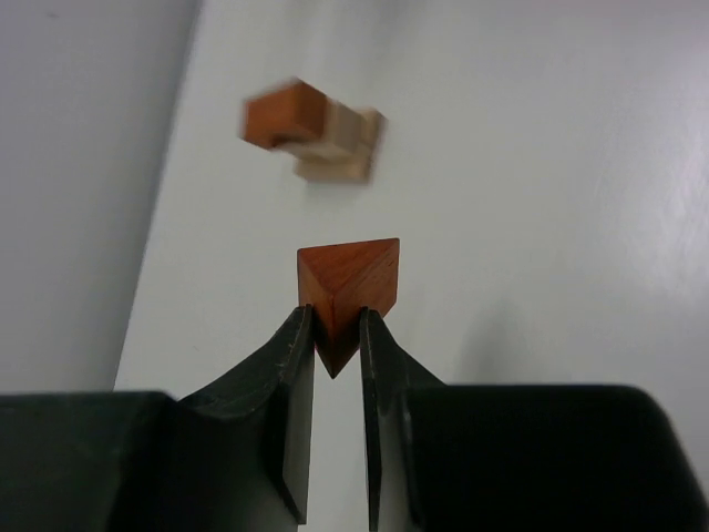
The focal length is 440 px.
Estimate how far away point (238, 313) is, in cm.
40.0
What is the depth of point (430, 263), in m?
0.267
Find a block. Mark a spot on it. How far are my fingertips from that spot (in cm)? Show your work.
Where the fingertips would meet: at (338, 320), depth ≈ 14.9 cm
Block: at (284, 115), depth ≈ 28.0 cm
Ahead = object depth − fingertip depth = 28.0 − 14.9 = 13.1 cm
Right of the fingertips ≈ -4.1 cm
Down from the fingertips ≈ -11.6 cm
Total distance = √(ahead² + right² + down²) = √(13.1² + (-4.1)² + (-11.6)²) = 18.0 cm
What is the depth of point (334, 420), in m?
0.307
